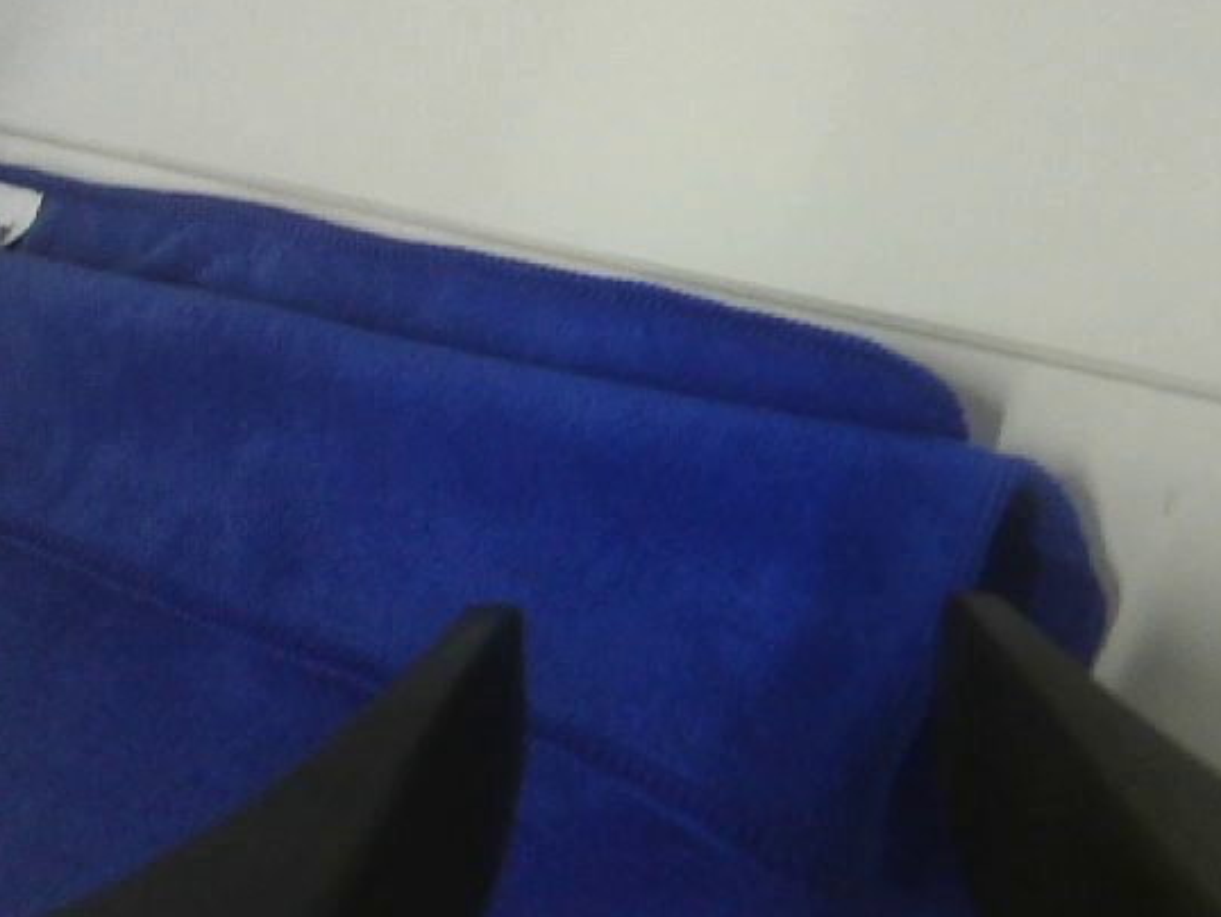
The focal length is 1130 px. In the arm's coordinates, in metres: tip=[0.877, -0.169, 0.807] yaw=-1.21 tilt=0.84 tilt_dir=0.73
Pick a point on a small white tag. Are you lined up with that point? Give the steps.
Small white tag: pixel (17, 205)
Where the gripper would land if lowered straight down: (851, 738)
Gap right in the image ≈ -0.221 m
Gap up in the image ≈ 0.143 m
Image right, in the arm's axes = (cos(yaw), sin(yaw)) = (cos(-1.21), sin(-1.21)) = (0.353, -0.936)
Image up, in the arm's axes = (-sin(yaw), cos(yaw)) = (0.936, 0.353)
Move = gap right × image right + gap up × image up = -0.221 × (0.353, -0.936) + 0.143 × (0.936, 0.353) = (0.056, 0.257) m
Target = tip + move = (0.877, -0.169) + (0.056, 0.257) = (0.933, 0.088) m
Length of the move = √(0.056² + 0.257²) = 0.263 m
Lined up (within 0.02 m)? 0.263 ≥ 0.02, so no
